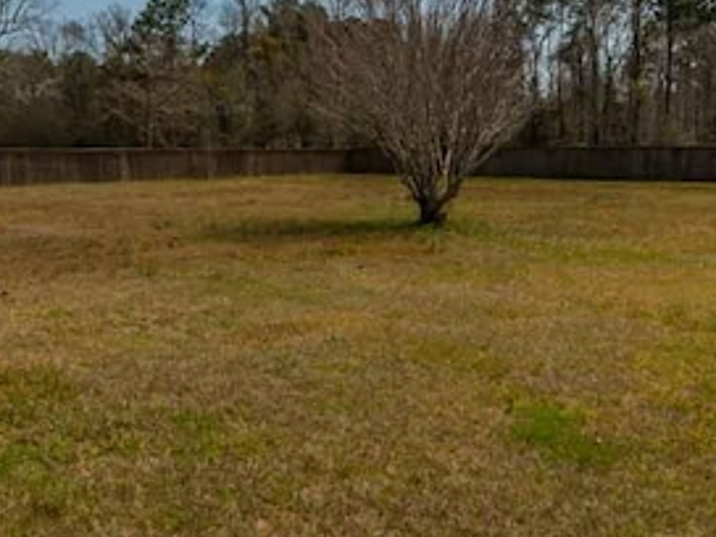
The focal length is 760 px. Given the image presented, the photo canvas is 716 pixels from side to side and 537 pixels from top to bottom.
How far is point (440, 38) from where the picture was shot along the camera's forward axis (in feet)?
39.2

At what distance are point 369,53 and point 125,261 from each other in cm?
543

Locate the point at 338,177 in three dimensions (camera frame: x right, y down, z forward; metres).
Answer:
(-1.06, -4.06, 33.52)

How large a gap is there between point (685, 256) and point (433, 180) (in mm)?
3898

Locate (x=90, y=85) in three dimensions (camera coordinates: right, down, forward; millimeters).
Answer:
(-16492, -11274, 43748)

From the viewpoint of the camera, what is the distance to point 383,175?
35.5m

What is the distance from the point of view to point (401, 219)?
14.6m

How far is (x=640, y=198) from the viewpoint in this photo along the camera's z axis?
22.2 meters

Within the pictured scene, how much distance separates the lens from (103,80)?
140 ft

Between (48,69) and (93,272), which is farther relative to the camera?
(48,69)

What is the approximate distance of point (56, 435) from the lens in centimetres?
379

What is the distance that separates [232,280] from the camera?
8.29 metres

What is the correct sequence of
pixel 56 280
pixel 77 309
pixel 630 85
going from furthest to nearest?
pixel 630 85
pixel 56 280
pixel 77 309

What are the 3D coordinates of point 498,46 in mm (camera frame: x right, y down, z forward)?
(2125, -3546, 12313)

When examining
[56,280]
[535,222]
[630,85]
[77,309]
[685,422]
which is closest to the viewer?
[685,422]

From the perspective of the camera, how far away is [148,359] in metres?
5.17

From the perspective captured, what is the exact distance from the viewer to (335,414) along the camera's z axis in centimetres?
435

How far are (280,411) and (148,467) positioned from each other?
986 millimetres

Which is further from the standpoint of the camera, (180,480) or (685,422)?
(685,422)

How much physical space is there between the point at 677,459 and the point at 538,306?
3486 millimetres

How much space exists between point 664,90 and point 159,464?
40046 mm

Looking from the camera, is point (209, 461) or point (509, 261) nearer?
point (209, 461)

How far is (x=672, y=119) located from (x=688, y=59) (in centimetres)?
305
